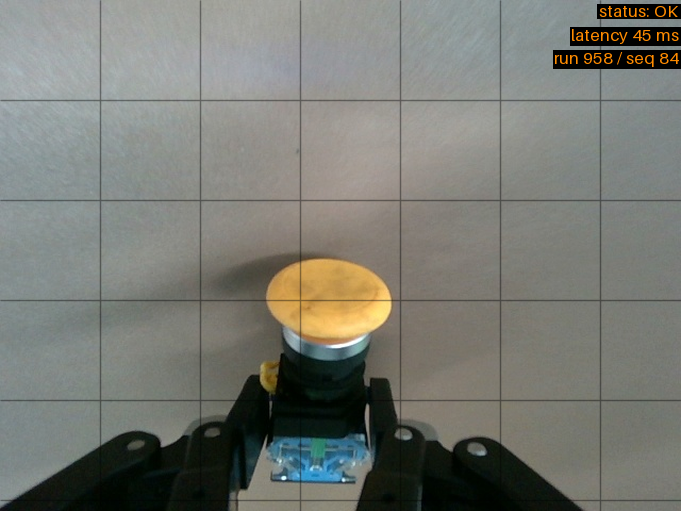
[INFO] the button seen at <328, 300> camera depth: 0.122 m
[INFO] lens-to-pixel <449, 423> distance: 0.193 m
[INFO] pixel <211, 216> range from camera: 0.145 m
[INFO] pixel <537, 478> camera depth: 0.097 m
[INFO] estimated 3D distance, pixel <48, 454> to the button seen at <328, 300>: 0.162 m
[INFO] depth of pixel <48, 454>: 0.185 m
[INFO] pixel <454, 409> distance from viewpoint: 0.190 m
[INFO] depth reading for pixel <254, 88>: 0.129 m
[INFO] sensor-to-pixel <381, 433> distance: 0.122 m
